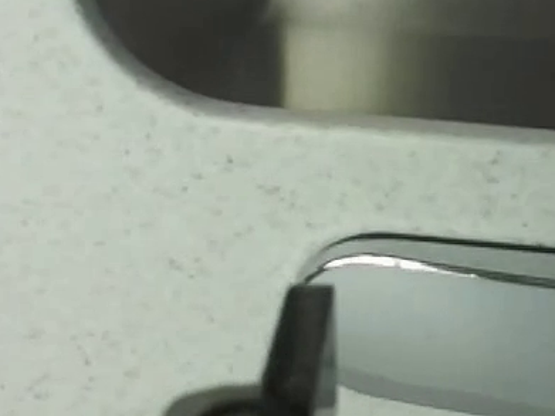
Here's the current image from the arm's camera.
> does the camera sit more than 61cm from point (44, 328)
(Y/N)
N
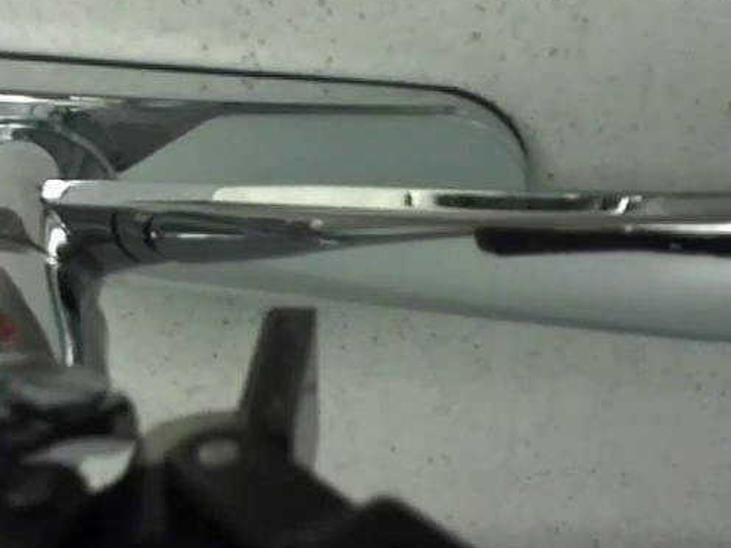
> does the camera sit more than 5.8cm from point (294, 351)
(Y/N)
Y
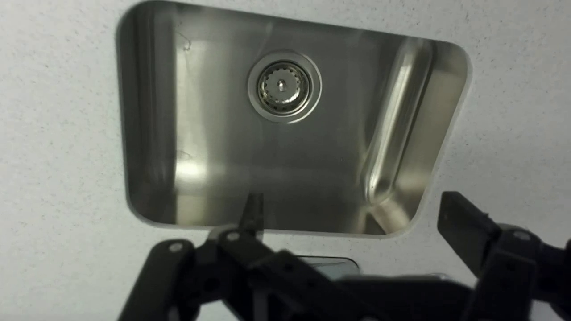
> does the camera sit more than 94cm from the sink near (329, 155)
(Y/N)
N
